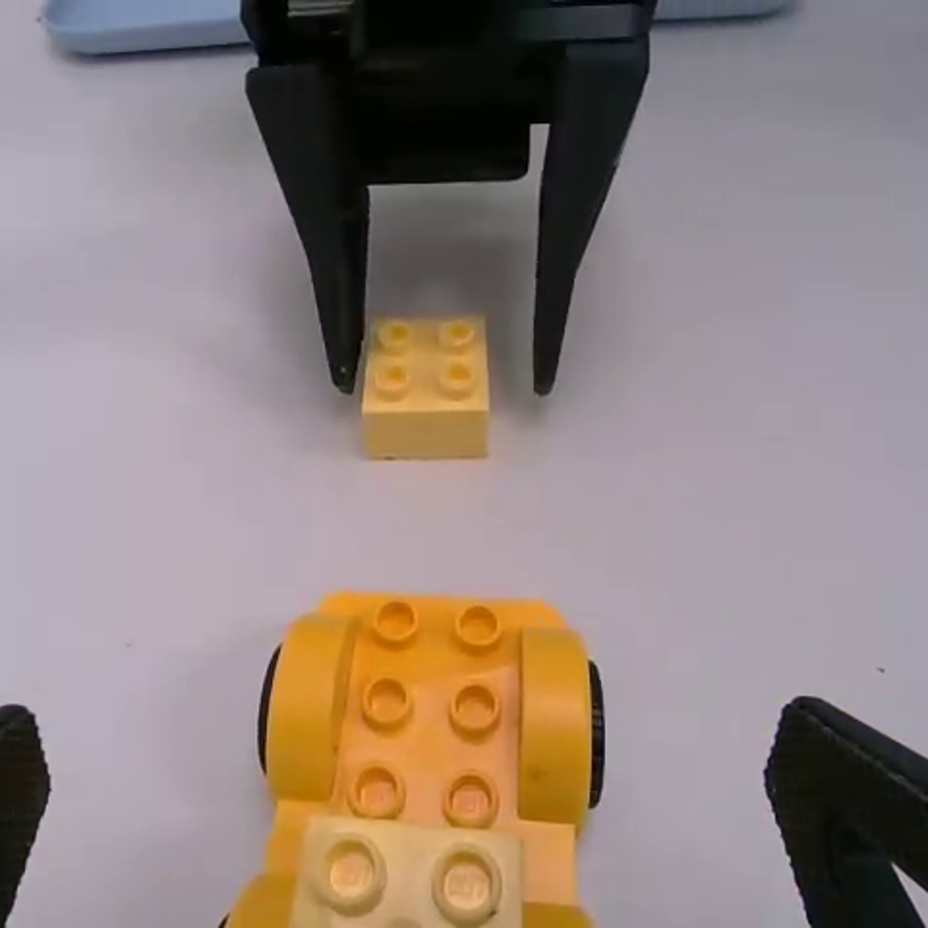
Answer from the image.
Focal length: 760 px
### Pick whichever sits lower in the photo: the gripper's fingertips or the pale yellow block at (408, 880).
the pale yellow block at (408, 880)

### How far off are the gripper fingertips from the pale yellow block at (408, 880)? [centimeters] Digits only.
2.7

